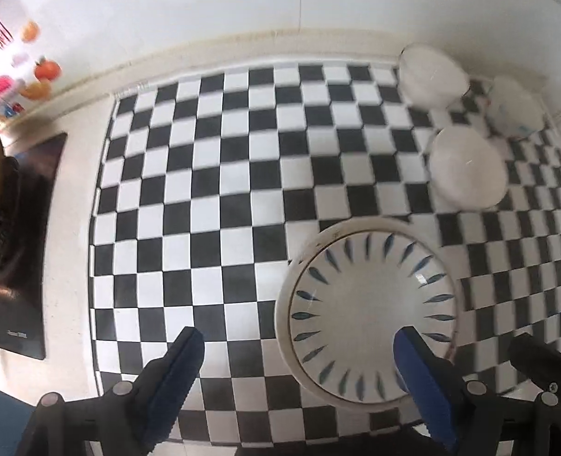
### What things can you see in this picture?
A plate with blue marks around its rim, three small pale cups or bowls, a checkered mat, a black panel at the left and dark gripper fingers.

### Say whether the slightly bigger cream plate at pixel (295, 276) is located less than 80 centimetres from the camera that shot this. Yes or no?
Yes

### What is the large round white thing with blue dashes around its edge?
A plate.

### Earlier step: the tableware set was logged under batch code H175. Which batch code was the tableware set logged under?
The tableware set was logged under batch code H175.

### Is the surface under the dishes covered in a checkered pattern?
Yes, it is.

